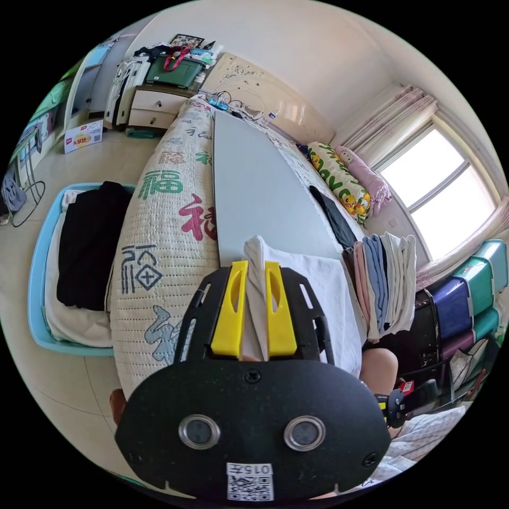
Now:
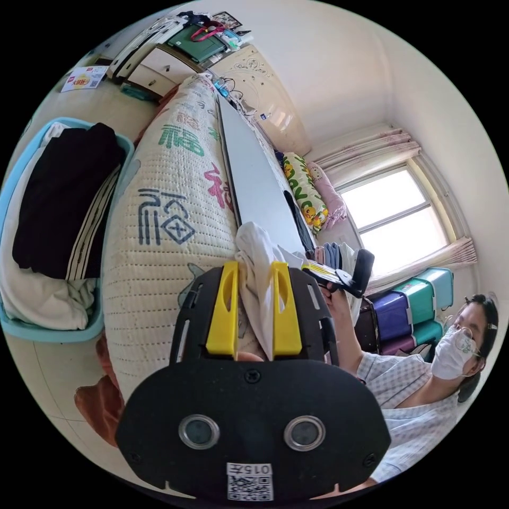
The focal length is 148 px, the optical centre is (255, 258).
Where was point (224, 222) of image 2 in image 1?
[198, 256]
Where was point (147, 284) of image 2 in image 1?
[127, 323]
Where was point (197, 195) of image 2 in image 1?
[167, 238]
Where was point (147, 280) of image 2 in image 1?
[127, 320]
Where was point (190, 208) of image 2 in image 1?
[159, 254]
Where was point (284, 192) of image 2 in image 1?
[310, 187]
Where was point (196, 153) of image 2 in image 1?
[172, 192]
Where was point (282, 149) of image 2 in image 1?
[305, 141]
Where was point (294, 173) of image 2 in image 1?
[322, 162]
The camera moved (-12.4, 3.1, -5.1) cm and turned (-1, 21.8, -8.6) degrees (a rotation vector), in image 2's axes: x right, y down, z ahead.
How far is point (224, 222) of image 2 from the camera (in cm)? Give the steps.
Match in image 1: (198, 256)
Lens distortion: small
With the camera's turn undone = (198, 256) rotated by (1, -21.8, 8.6) degrees = (119, 237)
Shift in x = 119 − 224 = -105 px
Pixels from centre = 119 − 255 = -136 px
Depth = (focal length × move right − pixels from centre × move ahead) ÷ shift = (148 × (-12.4) − (-136) × (-5.1)) ÷ (-105) = (-1835.2 − 693.6) ÷ (-105) = -2528.8 ÷ (-105) = 24.1 cm
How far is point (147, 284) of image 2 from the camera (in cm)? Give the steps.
Match in image 1: (127, 323)
Lens distortion: too large to triangulate
Depth by eye ≈ 12.0 cm
